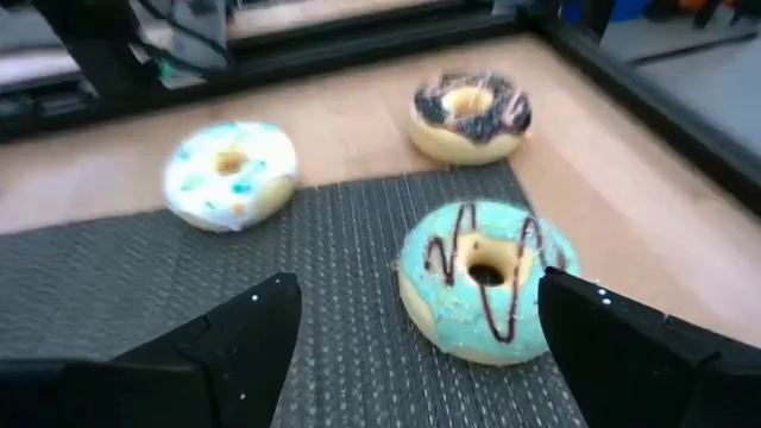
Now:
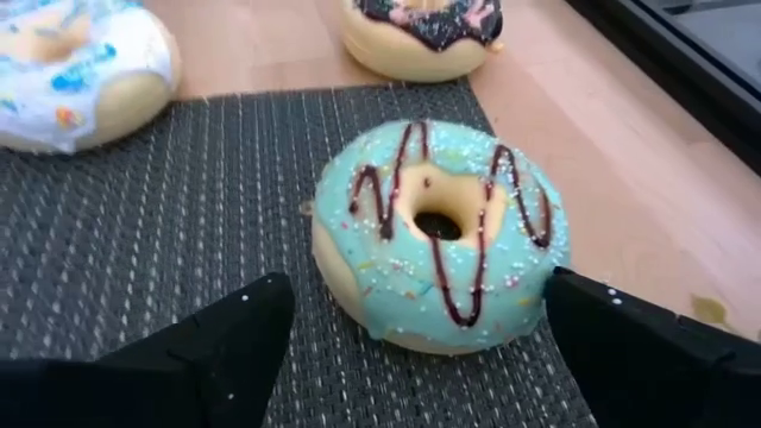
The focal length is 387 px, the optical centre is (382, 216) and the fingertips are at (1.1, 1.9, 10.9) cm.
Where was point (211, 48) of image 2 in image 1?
[315, 147]
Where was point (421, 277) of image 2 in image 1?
[473, 310]
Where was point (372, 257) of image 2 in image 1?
[441, 297]
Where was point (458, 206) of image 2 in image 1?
[499, 261]
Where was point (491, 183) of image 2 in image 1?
[522, 245]
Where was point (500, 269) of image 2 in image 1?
[527, 305]
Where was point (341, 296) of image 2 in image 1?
[421, 324]
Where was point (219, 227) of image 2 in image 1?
[333, 279]
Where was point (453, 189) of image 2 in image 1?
[495, 250]
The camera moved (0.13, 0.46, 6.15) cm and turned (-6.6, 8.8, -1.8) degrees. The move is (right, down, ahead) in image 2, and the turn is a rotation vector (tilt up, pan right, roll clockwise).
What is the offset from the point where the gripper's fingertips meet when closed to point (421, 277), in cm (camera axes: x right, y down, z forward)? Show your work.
In image 1: (473, 310)
Lens distortion: small, but the parallax is too slight for a reliable depth
Estimated depth ≈ 10.0 cm
Right of the camera = (x − centre x) × depth / focal length = (421 − 382) × 10.0 / 387 = 1.0 cm
Down from the camera = (y − centre y) × depth / focal length = (277 − 216) × 10.0 / 387 = 1.6 cm
Offset = (right, down, depth) − fingertips = (1.0, 1.6, 10.0) − (1.1, 1.9, 10.9) = (-0.1, -0.3, -0.9) cm
Is that point where the fingertips would close? yes
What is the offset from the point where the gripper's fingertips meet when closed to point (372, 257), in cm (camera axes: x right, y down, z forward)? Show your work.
In image 1: (441, 297)
Lens distortion: small
Corrected for the turn = (441, 297) rotated by (6.6, -8.8, 1.8) degrees = (379, 252)
Disparity in x = 379 − 372 = 7 px, too small to triangulate
Estimated depth ≈ 10.3 cm
Right of the camera = (x − centre x) × depth / focal length = (372 − 382) × 10.3 / 387 = -0.3 cm
Down from the camera = (y − centre y) × depth / focal length = (257 − 216) × 10.3 / 387 = 1.1 cm
Offset = (right, down, depth) − fingertips = (-0.3, 1.1, 10.3) − (1.1, 1.9, 10.9) = (-1.4, -0.8, -0.6) cm
Is that point where the fingertips would close? yes
